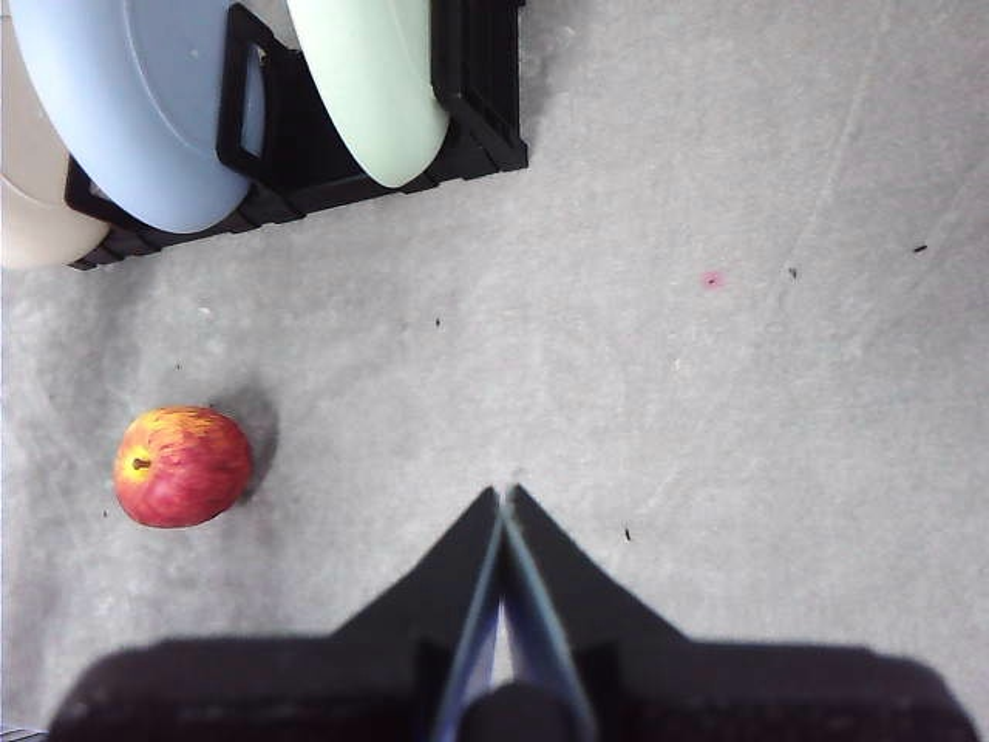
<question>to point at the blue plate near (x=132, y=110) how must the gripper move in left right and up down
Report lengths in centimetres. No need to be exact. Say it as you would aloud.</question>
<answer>Left by nineteen centimetres, up by seven centimetres.</answer>
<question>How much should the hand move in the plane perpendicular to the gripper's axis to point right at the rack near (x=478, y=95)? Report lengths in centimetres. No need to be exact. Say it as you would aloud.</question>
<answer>Left by one centimetre, up by seven centimetres.</answer>
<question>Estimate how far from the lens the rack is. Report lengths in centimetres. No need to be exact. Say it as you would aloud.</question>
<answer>Thirty-five centimetres.</answer>
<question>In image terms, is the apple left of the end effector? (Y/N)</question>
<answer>Y.</answer>
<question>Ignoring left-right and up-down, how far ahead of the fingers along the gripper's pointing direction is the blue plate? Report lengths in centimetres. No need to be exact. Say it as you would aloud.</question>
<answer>Twenty-six centimetres.</answer>
